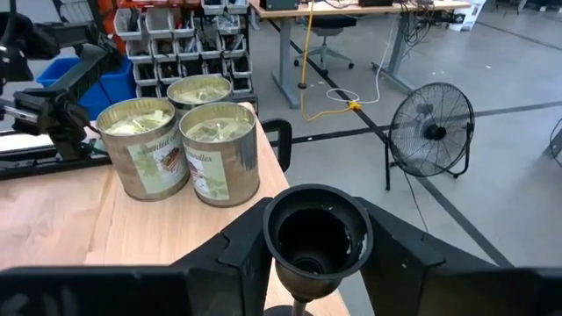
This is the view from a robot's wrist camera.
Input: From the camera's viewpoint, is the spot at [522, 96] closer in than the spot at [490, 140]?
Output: no
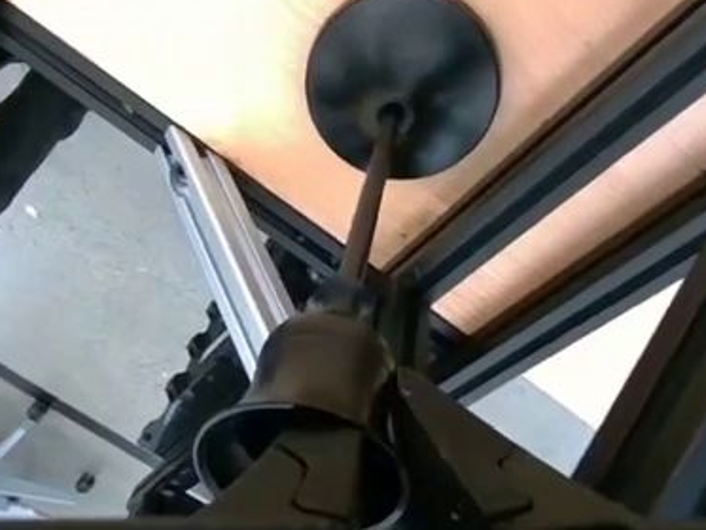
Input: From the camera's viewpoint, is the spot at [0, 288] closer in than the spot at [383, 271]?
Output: no
